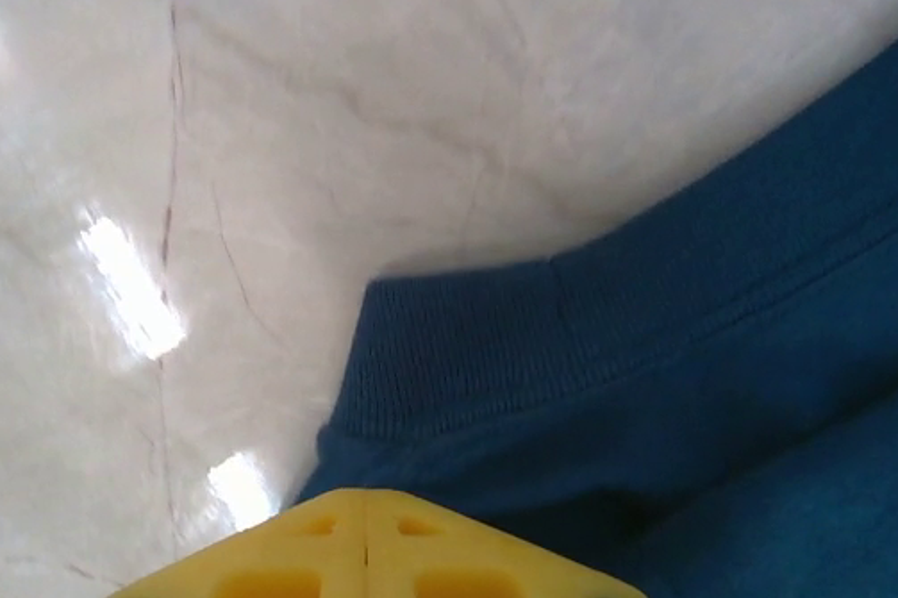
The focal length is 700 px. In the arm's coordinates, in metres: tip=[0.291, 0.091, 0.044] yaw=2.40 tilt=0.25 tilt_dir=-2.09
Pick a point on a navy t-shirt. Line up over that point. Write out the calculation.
Navy t-shirt: at (690, 404)
Going straight down, the gripper lands at: (371, 473)
Offset right in the image ≈ 0.050 m
Offset up in the image ≈ 0.009 m
Image right, in the arm's axes = (cos(yaw), sin(yaw)) = (cos(2.40), sin(2.40)) = (-0.737, 0.675)
Image up, in the arm's axes = (-sin(yaw), cos(yaw)) = (-0.675, -0.737)
Move = offset right · image right + offset up · image up = 0.050 · (-0.737, 0.675) + 0.009 · (-0.675, -0.737) = (-0.043, 0.027) m
Goal = tip + move = (0.291, 0.091) + (-0.043, 0.027) = (0.248, 0.118) m
Length of the move = √((-0.043)² + 0.027²) = 0.051 m
Lined up to begin with (within 0.02 m)? 0.051 ≥ 0.02, so no
